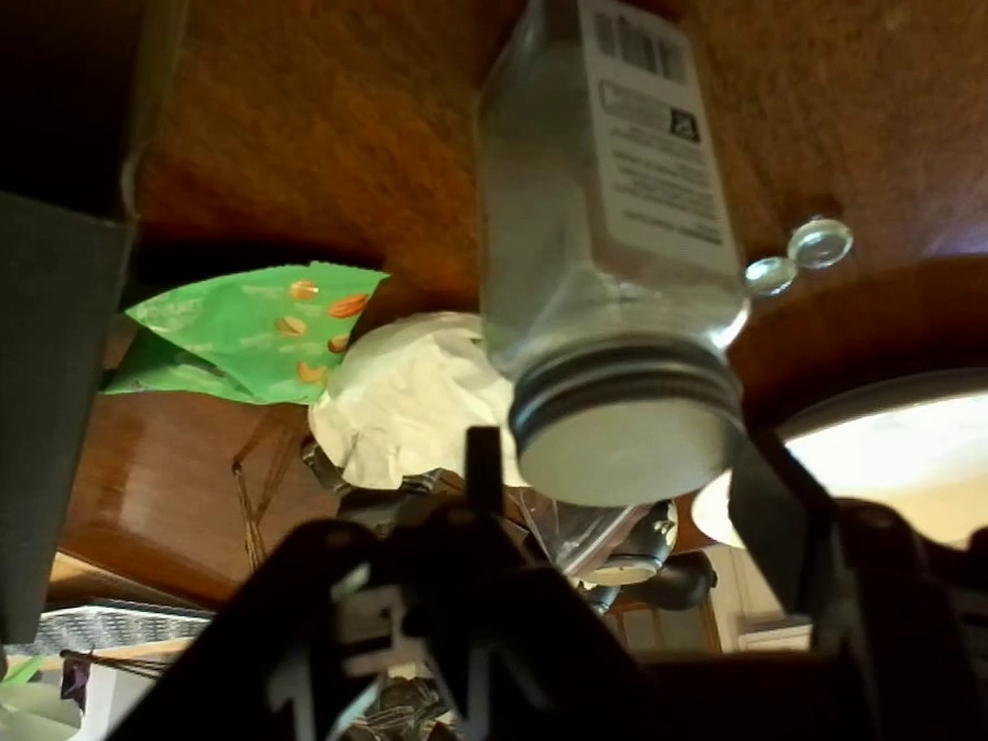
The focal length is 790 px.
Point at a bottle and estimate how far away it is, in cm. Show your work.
Pixel: (545, 216)
Edges: (483, 256), (737, 248)
Size in pixels = sqrt((737 - 483)^2 + (256 - 248)^2) = 254 px
Physical size: about 5.2 cm
Depth = focal length * physical size / size in pixels = 790 * 5.2 / 254 = 16.2 cm
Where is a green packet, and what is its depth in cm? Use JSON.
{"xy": [249, 333], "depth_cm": 26.8}
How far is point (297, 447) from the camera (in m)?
0.401
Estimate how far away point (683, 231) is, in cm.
15.1
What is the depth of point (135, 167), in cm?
14.2
